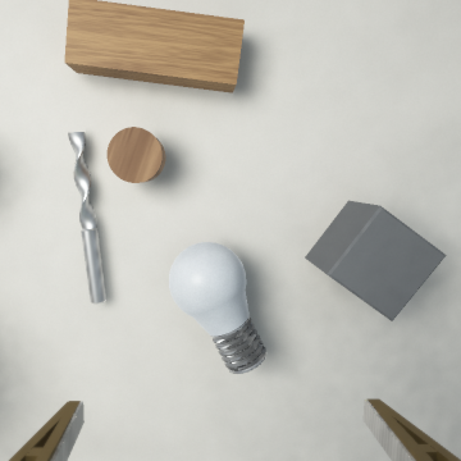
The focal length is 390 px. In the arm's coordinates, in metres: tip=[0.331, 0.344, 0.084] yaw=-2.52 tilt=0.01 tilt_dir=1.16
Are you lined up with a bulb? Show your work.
Bulb: at (218, 302)
Spot straight below the gripper: (212, 311)
Error right in the image ≈ 0.003 m
Error up in the image ≈ 0.005 m
Image right, in the arm's axes = (cos(yaw), sin(yaw)) = (cos(-2.52), sin(-2.52)) = (-0.813, -0.582)
Image up, in the arm's axes = (-sin(yaw), cos(yaw)) = (0.582, -0.813)
Move = error right × image right + error up × image up = 0.003 × (-0.813, -0.582) + 0.005 × (0.582, -0.813) = (0.000, -0.006) m
New position = tip + move = (0.331, 0.344) + (0.000, -0.006) = (0.331, 0.338) m
Distance to move = √(0.000² + (-0.006)²) = 0.006 m
Lined up (within 0.02 m)? 0.006 < 0.02, so yes
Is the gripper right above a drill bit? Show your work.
Drill bit: at (87, 222)
Spot straight below the gripper: (212, 311)
Error right in the image ≈ -0.073 m
Error up in the image ≈ 0.044 m
Image right, in the arm's axes = (cos(yaw), sin(yaw)) = (cos(-2.52), sin(-2.52)) = (-0.813, -0.582)
Image up, in the arm's axes = (-sin(yaw), cos(yaw)) = (0.582, -0.813)
Move = error right × image right + error up × image up = -0.073 × (-0.813, -0.582) + 0.044 × (0.582, -0.813) = (0.085, 0.007) m
New position = tip + move = (0.331, 0.344) + (0.085, 0.007) = (0.416, 0.351) m
Distance to move = √(0.085² + 0.007²) = 0.085 m
Lined up (within 0.02 m)? 0.085 ≥ 0.02, so no
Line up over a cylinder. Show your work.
Cylinder: at (136, 155)
Spot straight below the gripper: (212, 311)
Error right in the image ≈ -0.041 m
Error up in the image ≈ 0.081 m
Image right, in the arm's axes = (cos(yaw), sin(yaw)) = (cos(-2.52), sin(-2.52)) = (-0.813, -0.582)
Image up, in the arm's axes = (-sin(yaw), cos(yaw)) = (0.582, -0.813)
Move = error right × image right + error up × image up = -0.041 × (-0.813, -0.582) + 0.081 × (0.582, -0.813) = (0.080, -0.042) m
New position = tip + move = (0.331, 0.344) + (0.080, -0.042) = (0.411, 0.302) m
Distance to move = √(0.080² + (-0.042)²) = 0.090 m
Lined up already (within 0.02 m)? 0.090 ≥ 0.02, so no
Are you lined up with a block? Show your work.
Block: at (154, 45)
Spot straight below the gripper: (212, 311)
Error right in the image ≈ -0.031 m
Error up in the image ≈ 0.138 m
Image right, in the arm's axes = (cos(yaw), sin(yaw)) = (cos(-2.52), sin(-2.52)) = (-0.813, -0.582)
Image up, in the arm's axes = (-sin(yaw), cos(yaw)) = (0.582, -0.813)
Move = error right × image right + error up × image up = -0.031 × (-0.813, -0.582) + 0.138 × (0.582, -0.813) = (0.106, -0.094) m
New position = tip + move = (0.331, 0.344) + (0.106, -0.094) = (0.437, 0.250) m
Distance to move = √(0.106² + (-0.094)²) = 0.142 m
Lined up (within 0.02 m)? 0.142 ≥ 0.02, so no
